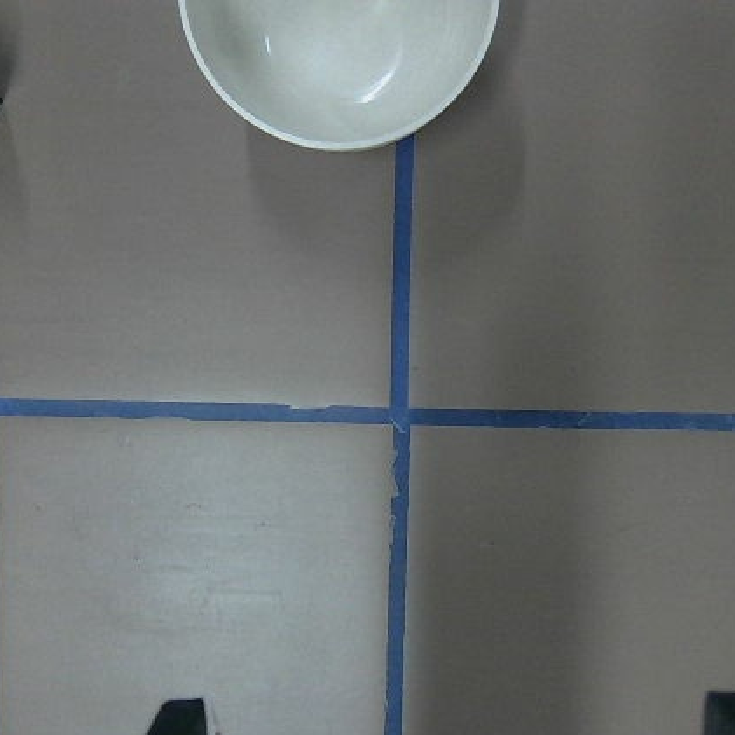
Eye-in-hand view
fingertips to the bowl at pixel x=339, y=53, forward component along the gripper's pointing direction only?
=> 0.302 m
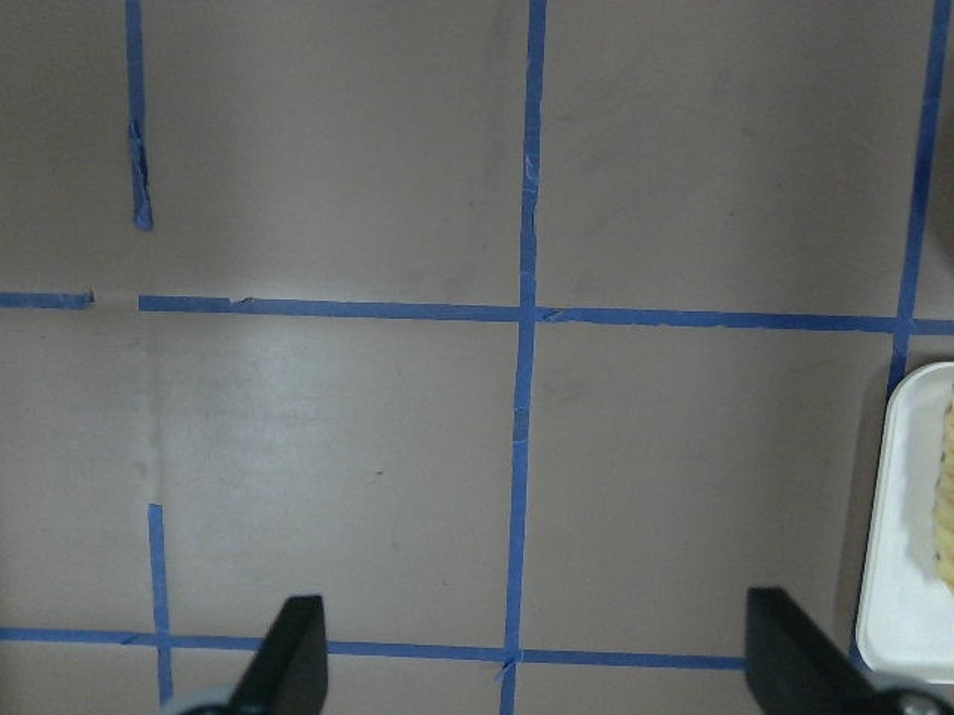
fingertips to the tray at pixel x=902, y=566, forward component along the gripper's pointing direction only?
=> 0.291 m
